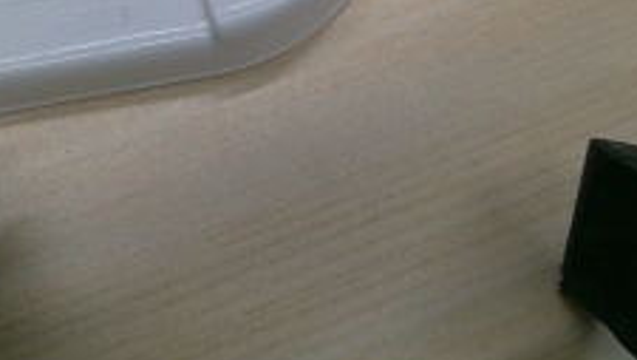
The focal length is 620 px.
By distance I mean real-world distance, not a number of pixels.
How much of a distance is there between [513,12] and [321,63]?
0.04 meters

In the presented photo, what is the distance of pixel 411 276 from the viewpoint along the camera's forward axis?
0.342 feet

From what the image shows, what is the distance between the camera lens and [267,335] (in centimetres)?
9.7

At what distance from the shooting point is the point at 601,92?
123mm

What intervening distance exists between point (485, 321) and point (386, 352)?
0.02 metres

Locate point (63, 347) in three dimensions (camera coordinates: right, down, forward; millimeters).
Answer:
(-39, 26, 91)

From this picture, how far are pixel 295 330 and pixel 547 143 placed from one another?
56 millimetres

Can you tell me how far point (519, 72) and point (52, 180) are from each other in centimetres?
8.8

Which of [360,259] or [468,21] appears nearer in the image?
[360,259]

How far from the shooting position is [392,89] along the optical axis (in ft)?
0.38

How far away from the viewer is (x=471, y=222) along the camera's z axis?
109 millimetres

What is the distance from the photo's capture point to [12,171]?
100 mm

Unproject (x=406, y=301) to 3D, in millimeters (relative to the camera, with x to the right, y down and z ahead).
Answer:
(13, 19, 103)

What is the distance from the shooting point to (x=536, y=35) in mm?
125

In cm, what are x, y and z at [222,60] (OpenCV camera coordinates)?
(-1.7, -2.1, 10.7)

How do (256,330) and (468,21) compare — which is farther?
(468,21)

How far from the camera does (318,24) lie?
115mm

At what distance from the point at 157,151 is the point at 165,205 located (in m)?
0.01

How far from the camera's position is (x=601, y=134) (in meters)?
0.12

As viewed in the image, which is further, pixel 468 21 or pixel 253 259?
pixel 468 21

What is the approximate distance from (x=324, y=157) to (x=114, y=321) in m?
0.04
